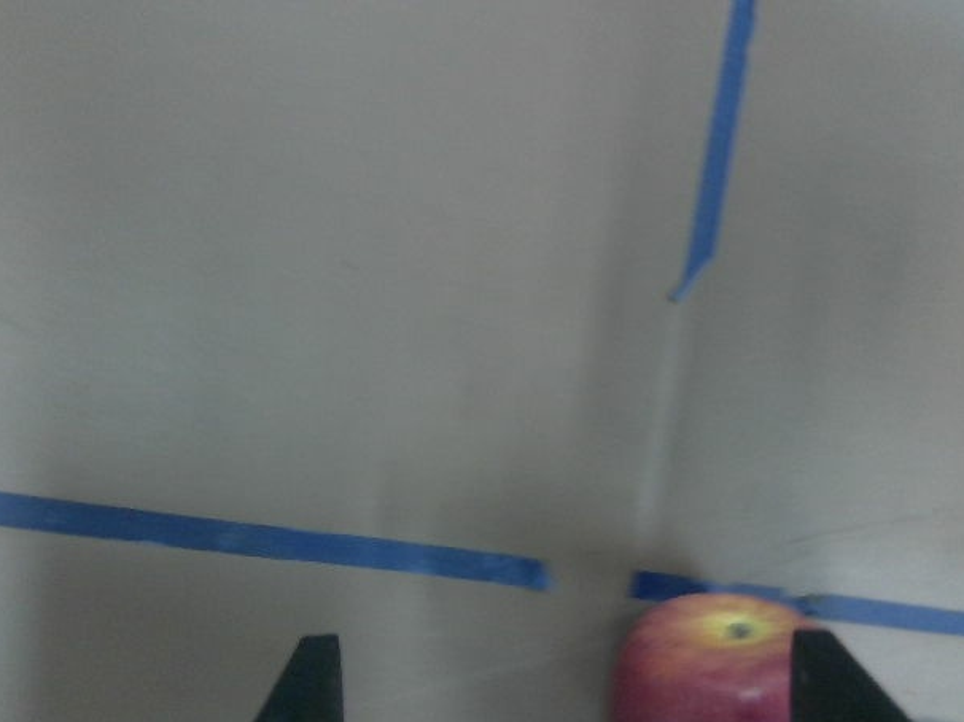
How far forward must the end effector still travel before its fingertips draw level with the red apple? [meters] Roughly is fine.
About 0.06 meters
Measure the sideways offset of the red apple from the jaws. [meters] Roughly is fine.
Right: 0.05 meters
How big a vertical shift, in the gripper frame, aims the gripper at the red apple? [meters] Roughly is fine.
Down: 0.03 meters
